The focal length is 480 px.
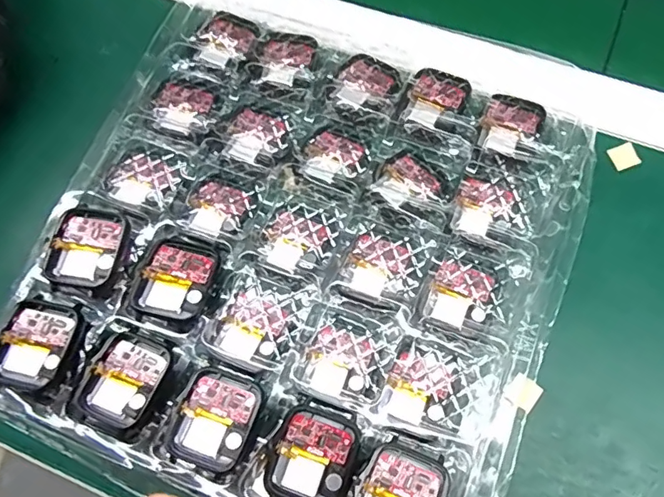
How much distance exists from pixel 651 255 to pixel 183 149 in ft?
0.914

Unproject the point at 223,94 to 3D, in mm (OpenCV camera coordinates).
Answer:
(-65, -94, 312)

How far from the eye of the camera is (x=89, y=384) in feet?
0.812

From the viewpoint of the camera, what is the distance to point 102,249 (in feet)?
0.891

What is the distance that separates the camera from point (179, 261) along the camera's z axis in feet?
0.870

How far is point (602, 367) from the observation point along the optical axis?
0.799 feet

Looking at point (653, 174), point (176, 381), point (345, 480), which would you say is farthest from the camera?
point (653, 174)

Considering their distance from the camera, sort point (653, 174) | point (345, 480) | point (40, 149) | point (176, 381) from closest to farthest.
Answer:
point (345, 480) < point (176, 381) < point (653, 174) < point (40, 149)

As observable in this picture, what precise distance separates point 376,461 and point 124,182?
0.691 feet

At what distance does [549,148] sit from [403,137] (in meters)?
0.084

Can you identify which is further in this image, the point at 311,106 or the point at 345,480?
the point at 311,106

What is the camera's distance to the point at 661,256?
0.260 m

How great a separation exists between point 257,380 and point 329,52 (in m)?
0.209

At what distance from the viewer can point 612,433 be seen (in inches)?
9.00

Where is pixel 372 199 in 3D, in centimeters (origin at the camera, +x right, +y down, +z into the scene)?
(2.3, -2.7, 27.3)

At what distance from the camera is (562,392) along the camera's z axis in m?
0.240

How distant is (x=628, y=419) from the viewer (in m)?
0.230

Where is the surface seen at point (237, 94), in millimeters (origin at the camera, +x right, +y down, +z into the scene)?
(-57, -94, 311)

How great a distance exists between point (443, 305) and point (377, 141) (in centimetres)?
10.4

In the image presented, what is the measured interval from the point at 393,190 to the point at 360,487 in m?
0.156

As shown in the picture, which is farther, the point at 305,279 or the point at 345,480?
the point at 305,279

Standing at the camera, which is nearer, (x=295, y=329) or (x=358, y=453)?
(x=358, y=453)

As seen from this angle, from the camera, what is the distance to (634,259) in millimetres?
262
